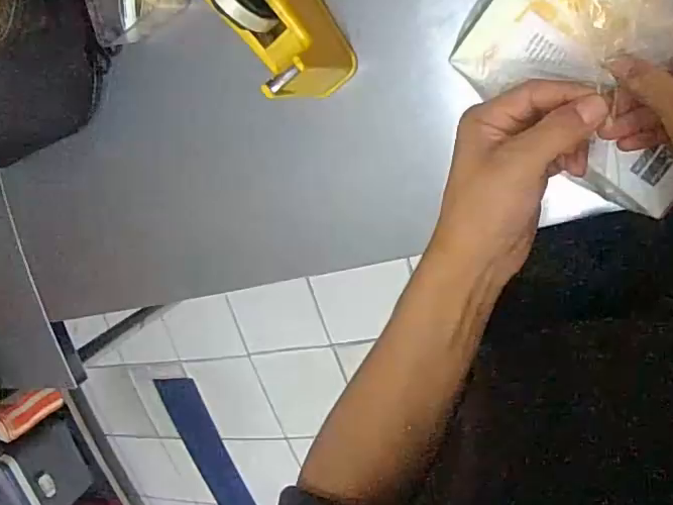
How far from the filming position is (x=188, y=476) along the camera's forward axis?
7.279 ft

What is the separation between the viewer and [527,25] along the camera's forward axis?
0.352 meters

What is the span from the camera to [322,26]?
546 mm

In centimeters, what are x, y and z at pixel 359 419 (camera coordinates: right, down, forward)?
(1.1, 10.5, 38.8)

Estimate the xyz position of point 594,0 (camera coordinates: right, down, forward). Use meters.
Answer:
(0.146, -0.148, 0.320)

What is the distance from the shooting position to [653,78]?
28.0 cm

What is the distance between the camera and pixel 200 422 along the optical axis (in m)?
2.089

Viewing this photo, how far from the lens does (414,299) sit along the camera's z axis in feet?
1.191

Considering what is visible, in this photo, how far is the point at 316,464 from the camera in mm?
409

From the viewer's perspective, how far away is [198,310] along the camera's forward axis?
1877 millimetres

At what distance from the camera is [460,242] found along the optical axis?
33.7 cm
